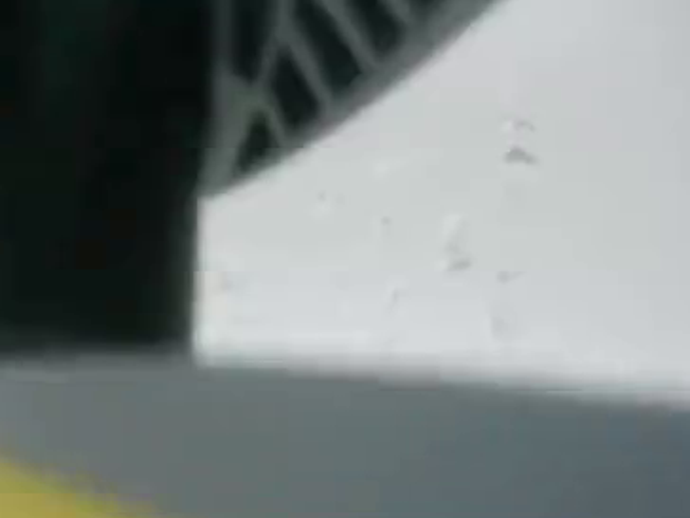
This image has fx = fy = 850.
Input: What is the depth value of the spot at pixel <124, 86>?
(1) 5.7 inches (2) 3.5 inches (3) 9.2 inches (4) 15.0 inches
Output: 2
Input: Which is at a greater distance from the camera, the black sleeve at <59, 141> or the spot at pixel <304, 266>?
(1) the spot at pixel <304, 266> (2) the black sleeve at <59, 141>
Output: 1
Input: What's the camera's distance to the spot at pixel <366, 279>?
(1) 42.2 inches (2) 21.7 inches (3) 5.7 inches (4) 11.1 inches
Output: 4
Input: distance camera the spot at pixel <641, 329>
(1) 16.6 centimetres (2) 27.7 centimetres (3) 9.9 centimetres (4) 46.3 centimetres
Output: 2
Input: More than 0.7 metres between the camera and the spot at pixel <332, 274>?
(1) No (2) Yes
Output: 1
